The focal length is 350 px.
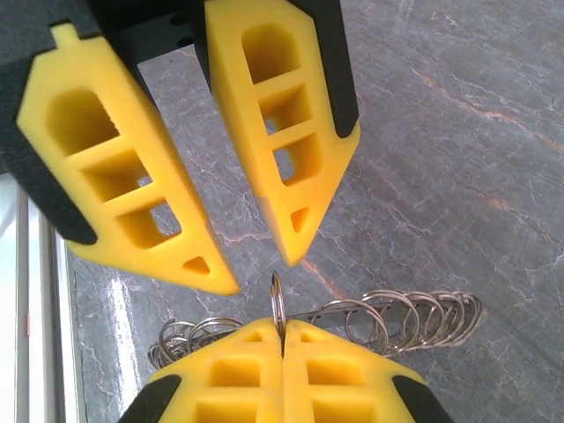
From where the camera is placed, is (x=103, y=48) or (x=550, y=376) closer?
(x=103, y=48)

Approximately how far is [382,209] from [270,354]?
249mm

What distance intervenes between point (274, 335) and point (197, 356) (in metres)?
0.02

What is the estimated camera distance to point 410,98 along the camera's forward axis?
0.37 meters

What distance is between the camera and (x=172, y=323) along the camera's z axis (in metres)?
0.25

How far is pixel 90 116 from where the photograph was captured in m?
0.07

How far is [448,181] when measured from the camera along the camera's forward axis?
31.6 centimetres

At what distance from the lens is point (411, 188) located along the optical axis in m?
0.31

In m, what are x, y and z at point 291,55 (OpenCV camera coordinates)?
(0.001, -0.033, 0.075)

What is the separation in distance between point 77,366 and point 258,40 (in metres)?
0.26

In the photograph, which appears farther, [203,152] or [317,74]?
[203,152]

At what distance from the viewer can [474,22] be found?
1.448ft

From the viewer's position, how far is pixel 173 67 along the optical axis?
40.4cm

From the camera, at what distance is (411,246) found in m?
0.28

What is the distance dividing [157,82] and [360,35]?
0.836 feet

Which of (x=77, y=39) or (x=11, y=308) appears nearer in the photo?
(x=77, y=39)

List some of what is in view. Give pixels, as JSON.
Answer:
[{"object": "keyring", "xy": [414, 317]}, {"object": "thin metal ring", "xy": [278, 300]}]

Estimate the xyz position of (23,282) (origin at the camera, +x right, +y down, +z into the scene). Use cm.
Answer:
(-21.0, 5.9, 27.3)
